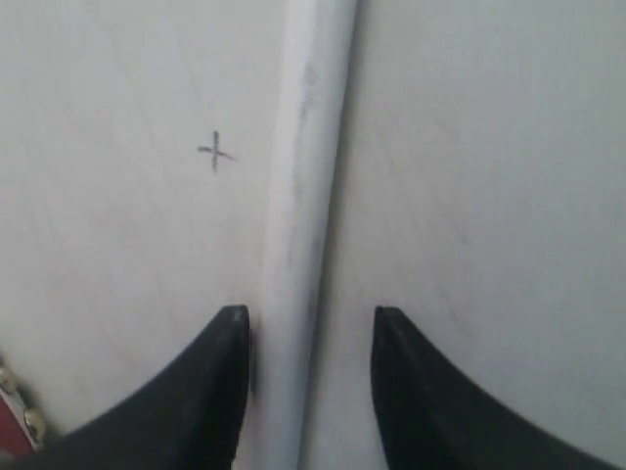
Find the distance between the small pencilled cross at x=214, y=152 and the camera. Round it. Say it as you would aloud. eleven centimetres
What is the depth value of the point at x=366, y=252? Round it. Say it as you would aloud. twelve centimetres
How far off is the point at x=330, y=264 from whoever took this picture? Round it. Say it as you would aloud. twelve centimetres
The small pencilled cross at x=214, y=152 and the point at x=462, y=279: distance? Round it. Say it as you would aloud. seven centimetres
Could you estimate how far the point at x=165, y=294 is from the camera? Round it. Say it as you would aloud. twelve centimetres
what's the real distance the point at x=366, y=252 to the point at x=165, y=294
Round it. Say it as you would aloud. five centimetres
